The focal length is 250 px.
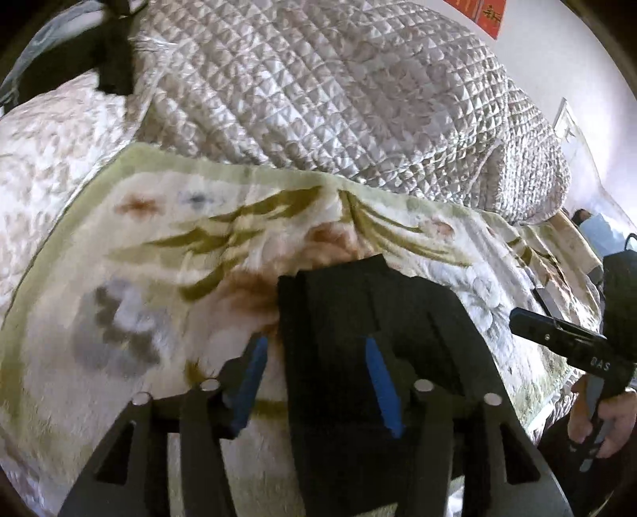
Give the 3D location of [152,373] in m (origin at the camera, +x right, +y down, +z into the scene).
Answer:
(-0.111, 0.069, 0.131)

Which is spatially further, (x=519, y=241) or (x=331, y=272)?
(x=519, y=241)

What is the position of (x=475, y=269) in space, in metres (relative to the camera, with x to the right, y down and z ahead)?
(0.277, -0.007, 0.355)

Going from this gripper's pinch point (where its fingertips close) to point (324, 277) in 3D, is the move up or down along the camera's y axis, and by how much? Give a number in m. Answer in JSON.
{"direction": "up", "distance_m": 0.031}

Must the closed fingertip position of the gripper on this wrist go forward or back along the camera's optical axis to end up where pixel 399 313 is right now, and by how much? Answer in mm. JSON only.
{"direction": "forward", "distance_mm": 66}

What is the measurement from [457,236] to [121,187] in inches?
22.47

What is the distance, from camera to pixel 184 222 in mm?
246

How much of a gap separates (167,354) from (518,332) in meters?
0.275

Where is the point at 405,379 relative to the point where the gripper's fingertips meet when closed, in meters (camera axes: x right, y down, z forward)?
(0.033, 0.004, -0.052)

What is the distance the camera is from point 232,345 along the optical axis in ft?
0.579

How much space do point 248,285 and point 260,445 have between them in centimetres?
14.3

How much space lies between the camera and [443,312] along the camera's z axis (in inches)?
8.41

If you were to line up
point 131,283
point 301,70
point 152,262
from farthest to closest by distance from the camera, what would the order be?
1. point 301,70
2. point 152,262
3. point 131,283

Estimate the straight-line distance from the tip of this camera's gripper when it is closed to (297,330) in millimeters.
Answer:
51

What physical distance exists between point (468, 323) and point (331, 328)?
151mm

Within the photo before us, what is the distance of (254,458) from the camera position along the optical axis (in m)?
0.117

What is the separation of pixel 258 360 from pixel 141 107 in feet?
1.505

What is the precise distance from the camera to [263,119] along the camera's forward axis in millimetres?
365

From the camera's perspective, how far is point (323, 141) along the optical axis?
417mm

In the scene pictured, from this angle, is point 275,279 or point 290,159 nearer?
point 275,279

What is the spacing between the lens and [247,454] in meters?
0.117

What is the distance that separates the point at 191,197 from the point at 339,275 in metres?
0.220

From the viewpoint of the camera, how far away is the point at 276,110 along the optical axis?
362 mm

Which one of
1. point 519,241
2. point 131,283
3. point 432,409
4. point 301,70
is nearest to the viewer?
point 432,409

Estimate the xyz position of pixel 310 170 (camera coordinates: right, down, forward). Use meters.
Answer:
(-0.008, -0.199, 0.444)

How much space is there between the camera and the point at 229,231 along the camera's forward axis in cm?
26.3

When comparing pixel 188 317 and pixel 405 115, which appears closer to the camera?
pixel 188 317
